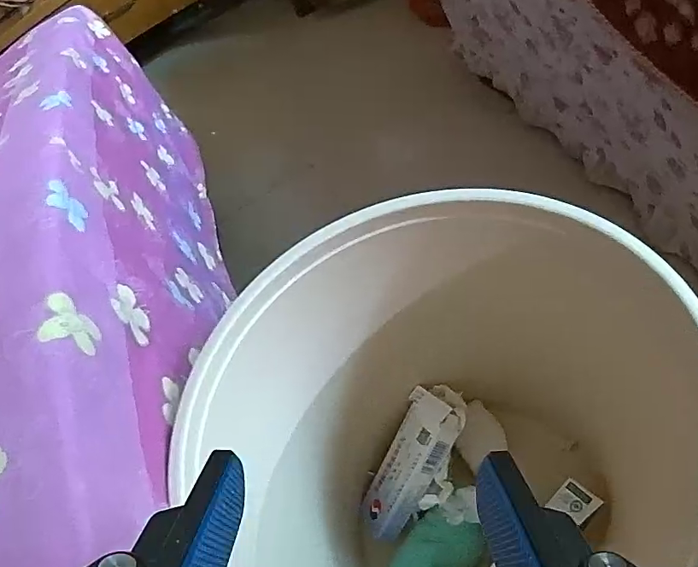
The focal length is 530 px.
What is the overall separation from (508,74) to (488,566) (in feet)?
2.346

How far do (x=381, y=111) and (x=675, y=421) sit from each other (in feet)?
2.797

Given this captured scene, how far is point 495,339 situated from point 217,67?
1232mm

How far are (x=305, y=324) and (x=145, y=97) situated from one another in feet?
1.755

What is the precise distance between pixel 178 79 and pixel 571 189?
1105mm

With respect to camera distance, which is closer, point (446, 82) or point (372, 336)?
point (372, 336)

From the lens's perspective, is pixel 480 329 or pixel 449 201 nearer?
pixel 449 201

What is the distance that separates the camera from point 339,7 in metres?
1.321

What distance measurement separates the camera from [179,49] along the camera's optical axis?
1.495 meters

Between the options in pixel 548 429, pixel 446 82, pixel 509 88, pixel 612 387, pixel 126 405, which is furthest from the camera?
pixel 446 82

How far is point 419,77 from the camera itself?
39.56 inches

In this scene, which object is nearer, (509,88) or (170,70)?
(509,88)

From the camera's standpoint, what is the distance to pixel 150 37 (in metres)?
1.511

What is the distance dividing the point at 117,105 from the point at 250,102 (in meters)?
0.656

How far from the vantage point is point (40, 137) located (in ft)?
1.097

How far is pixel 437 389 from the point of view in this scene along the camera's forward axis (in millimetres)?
418

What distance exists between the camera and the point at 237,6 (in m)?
1.583

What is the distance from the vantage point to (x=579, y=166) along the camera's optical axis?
2.450 feet

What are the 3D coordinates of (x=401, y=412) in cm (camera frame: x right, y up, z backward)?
(4.5, -10.9, -43.4)

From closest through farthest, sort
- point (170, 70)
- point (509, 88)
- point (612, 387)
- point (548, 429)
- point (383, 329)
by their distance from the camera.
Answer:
point (612, 387), point (383, 329), point (548, 429), point (509, 88), point (170, 70)

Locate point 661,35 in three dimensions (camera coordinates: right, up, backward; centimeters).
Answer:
(26.5, 22.0, -35.9)

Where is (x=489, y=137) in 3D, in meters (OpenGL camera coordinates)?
(0.234, 0.247, -0.842)

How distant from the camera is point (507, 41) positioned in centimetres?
70.2
